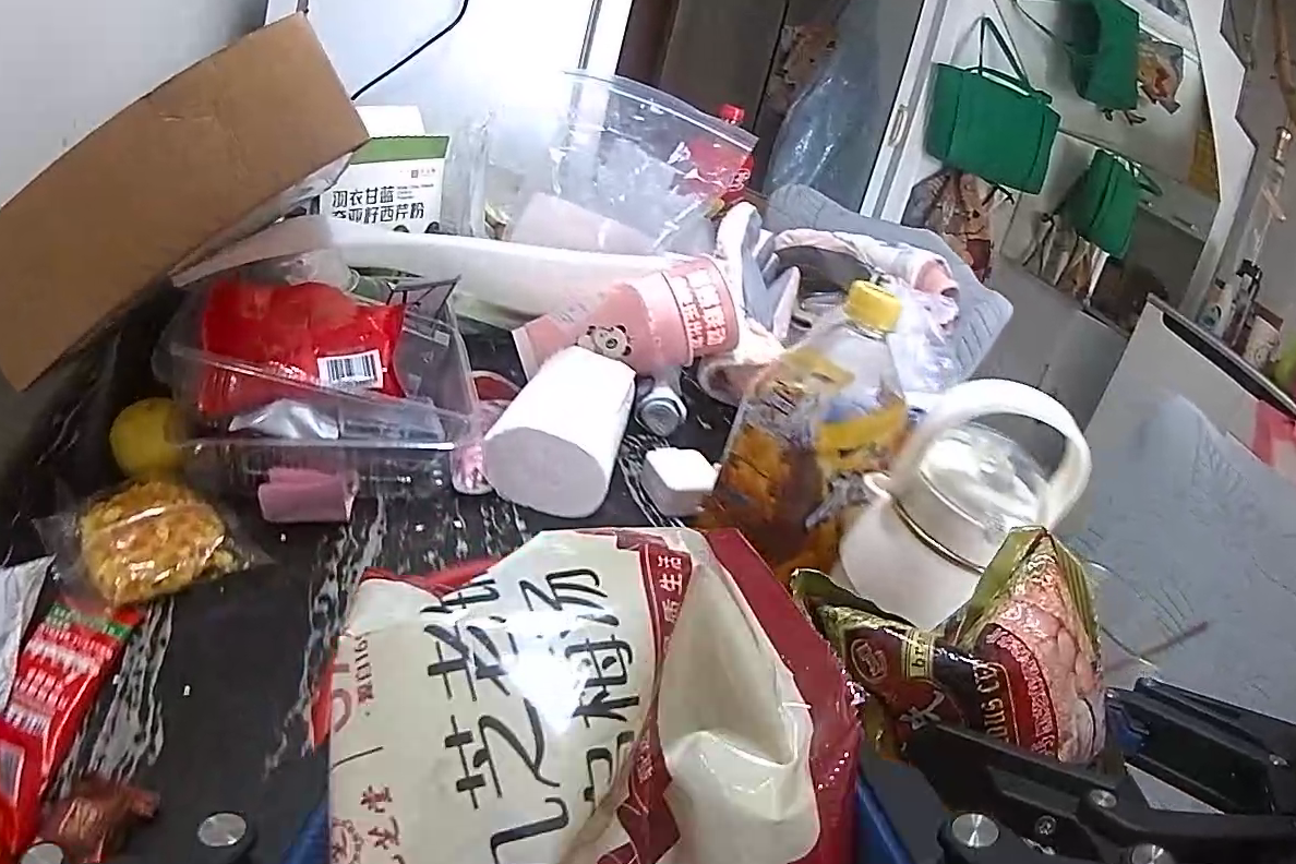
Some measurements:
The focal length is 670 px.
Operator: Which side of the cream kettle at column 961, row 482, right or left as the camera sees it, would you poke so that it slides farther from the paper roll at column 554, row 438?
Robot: Left.
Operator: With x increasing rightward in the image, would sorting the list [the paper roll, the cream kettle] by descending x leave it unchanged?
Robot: No.
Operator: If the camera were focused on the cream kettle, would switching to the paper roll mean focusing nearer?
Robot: No.
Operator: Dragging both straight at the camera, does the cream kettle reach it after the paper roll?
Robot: No.
